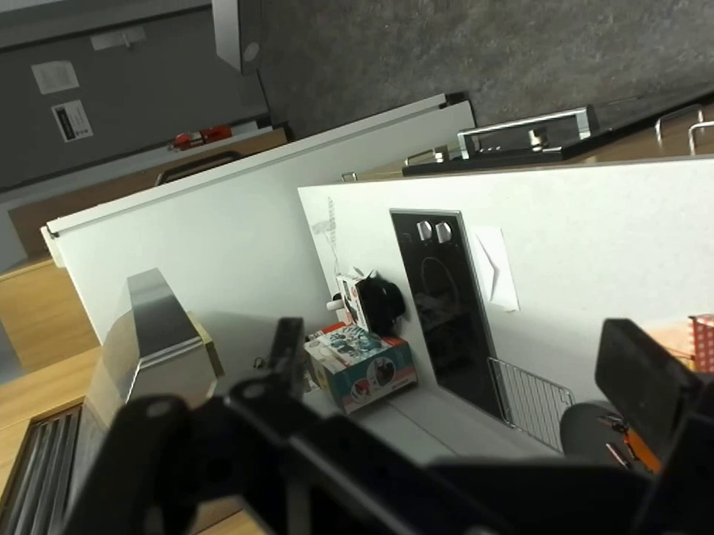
- camera proximity the surface at x=11, y=212 vs the surface at x=243, y=135: The surface at x=11, y=212.
- straight-line distance the surface at x=355, y=83 to the surface at x=189, y=154: 1.5 meters.
- camera-to-surface at x=22, y=45 distance: 3.5 meters.
- range to the surface at x=355, y=83: 3.0 meters.
- depth at the surface at x=189, y=154: 3.9 meters.
- est. distance the surface at x=113, y=50 to the surface at x=307, y=206: 2.6 meters.
- viewer distance to the surface at x=113, y=50: 3.7 meters.
- camera range to the surface at x=307, y=206: 1.9 meters.
